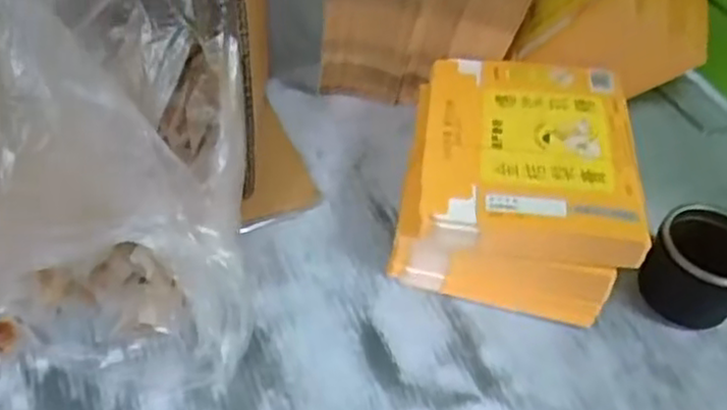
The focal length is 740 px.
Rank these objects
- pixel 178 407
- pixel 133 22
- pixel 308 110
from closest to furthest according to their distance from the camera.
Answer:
pixel 133 22 < pixel 178 407 < pixel 308 110

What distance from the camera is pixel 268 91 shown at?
0.616 meters

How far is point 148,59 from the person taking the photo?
1.275ft

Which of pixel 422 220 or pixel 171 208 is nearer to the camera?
pixel 171 208

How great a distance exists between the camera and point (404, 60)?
0.583 metres

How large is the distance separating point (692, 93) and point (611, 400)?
0.358 metres

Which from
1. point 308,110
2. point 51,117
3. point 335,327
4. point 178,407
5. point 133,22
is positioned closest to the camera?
point 51,117

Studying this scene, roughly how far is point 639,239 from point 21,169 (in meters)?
0.339

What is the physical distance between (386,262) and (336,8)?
7.98 inches

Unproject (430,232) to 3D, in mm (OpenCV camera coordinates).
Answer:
(41, 17, 460)

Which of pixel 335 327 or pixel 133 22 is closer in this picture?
pixel 133 22

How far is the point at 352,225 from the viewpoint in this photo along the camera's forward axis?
532 millimetres

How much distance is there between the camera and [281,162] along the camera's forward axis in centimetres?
56.4

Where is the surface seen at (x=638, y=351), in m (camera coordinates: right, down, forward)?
(0.176, 0.094, 0.477)

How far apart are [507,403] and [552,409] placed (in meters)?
0.027

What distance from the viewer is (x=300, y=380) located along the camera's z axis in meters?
0.444

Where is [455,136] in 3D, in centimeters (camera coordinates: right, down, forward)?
(6.3, -4.7, 50.7)

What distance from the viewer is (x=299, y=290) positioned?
49.2 cm

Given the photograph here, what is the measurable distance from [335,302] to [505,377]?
0.118 meters

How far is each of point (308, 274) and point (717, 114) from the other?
0.415m

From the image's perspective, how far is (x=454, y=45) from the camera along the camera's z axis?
563 millimetres

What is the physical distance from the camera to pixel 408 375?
45.3 centimetres

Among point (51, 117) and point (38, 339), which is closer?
point (51, 117)
